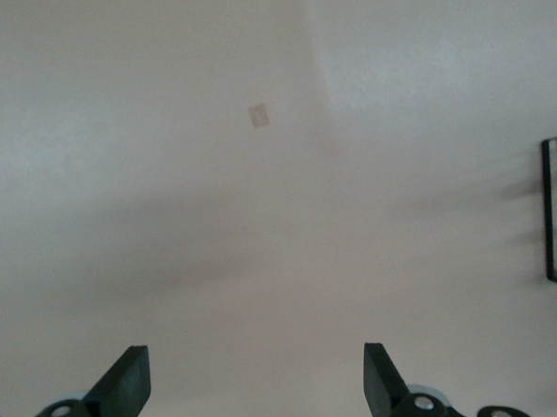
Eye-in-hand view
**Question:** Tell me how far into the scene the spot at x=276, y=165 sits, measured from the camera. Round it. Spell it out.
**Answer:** fifty-three centimetres

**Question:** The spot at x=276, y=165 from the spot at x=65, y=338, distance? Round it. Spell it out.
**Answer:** forty-three centimetres

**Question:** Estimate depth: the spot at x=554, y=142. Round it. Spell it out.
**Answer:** fifty-two centimetres

